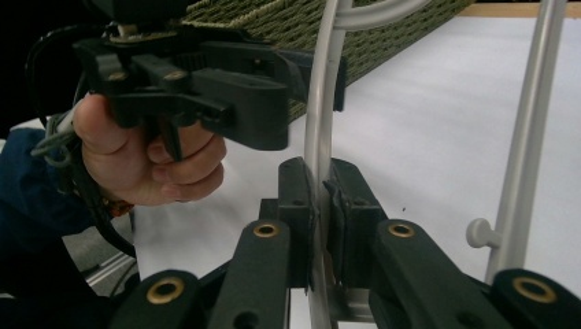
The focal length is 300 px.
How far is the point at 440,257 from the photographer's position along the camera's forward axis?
2.37 inches

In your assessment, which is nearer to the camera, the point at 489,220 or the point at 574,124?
the point at 489,220

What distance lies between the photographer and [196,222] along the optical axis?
0.258 meters

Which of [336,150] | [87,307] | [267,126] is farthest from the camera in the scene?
[87,307]

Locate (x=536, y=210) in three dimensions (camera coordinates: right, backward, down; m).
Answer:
(0.145, -0.173, 0.027)

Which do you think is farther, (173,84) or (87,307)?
(87,307)

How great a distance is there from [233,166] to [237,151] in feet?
0.086

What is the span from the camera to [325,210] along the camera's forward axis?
8.8 centimetres

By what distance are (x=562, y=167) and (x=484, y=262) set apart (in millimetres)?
90

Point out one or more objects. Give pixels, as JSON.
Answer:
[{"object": "hanger", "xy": [315, 137]}]

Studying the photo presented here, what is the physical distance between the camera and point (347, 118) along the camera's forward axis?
1.003 feet

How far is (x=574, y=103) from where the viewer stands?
226mm

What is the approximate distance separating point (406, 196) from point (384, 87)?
0.164 m

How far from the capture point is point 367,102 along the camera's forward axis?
0.317m

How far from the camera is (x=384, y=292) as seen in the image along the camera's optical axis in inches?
2.65

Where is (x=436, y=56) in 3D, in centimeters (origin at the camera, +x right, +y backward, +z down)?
(17.1, -34.4, -12.6)

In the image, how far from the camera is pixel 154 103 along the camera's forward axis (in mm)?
125
